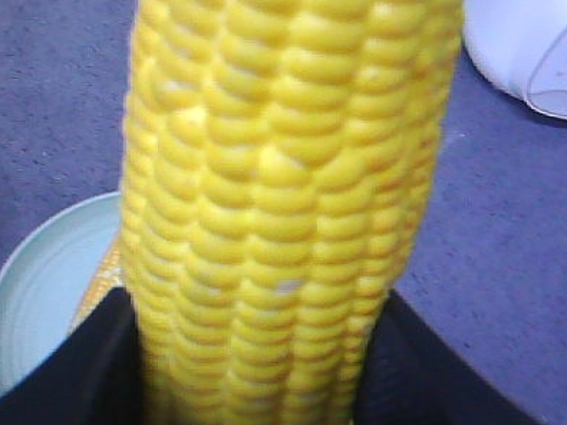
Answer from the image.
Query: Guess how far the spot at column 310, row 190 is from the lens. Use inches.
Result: The spot at column 310, row 190 sits about 3.5 in away.
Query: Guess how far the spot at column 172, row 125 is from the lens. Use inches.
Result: The spot at column 172, row 125 sits about 3.5 in away.
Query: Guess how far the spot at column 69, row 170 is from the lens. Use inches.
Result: The spot at column 69, row 170 sits about 19.3 in away.
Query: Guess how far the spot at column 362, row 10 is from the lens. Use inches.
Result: The spot at column 362, row 10 sits about 3.1 in away.
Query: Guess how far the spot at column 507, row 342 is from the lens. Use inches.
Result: The spot at column 507, row 342 sits about 19.8 in away.
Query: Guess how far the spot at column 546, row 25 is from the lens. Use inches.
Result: The spot at column 546, row 25 sits about 20.9 in away.
